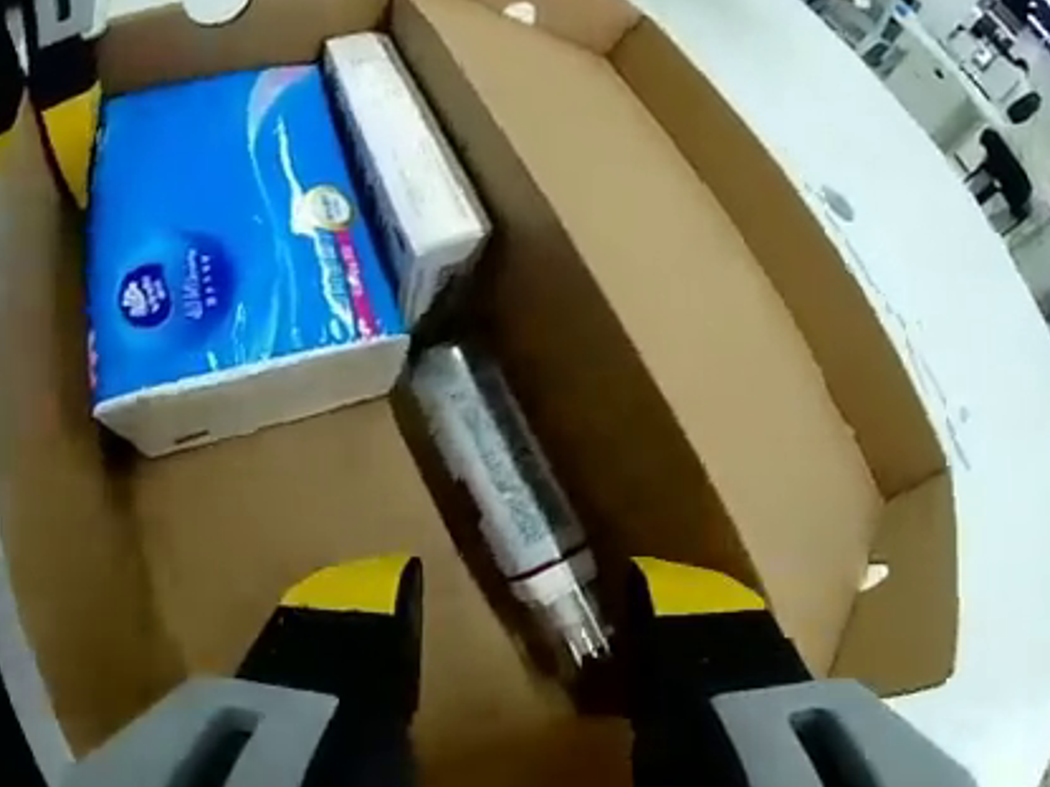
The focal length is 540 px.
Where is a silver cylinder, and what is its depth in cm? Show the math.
Position in the image: (507, 479)
Edges: (476, 525), (557, 482)
Size in pixels = √((557 - 476)² + (525 - 482)²) = 92 px
Actual size ≈ 2.9 cm
Depth = focal length × actual size / size in pixels = 540 × 2.9 / 92 = 17.0 cm
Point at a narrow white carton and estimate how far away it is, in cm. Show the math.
Position in the image: (406, 175)
Edges: (367, 186), (456, 157)
Size in pixels = √((456 - 367)² + (186 - 157)²) = 94 px
Actual size ≈ 3.1 cm
Depth = focal length × actual size / size in pixels = 540 × 3.1 / 94 = 17.8 cm
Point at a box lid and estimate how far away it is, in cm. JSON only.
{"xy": [740, 315], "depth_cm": 18.5}
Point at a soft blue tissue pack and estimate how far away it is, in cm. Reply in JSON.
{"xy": [221, 251], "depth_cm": 14.0}
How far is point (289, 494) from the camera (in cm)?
16.7
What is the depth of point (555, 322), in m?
0.152
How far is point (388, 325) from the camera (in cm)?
15.1
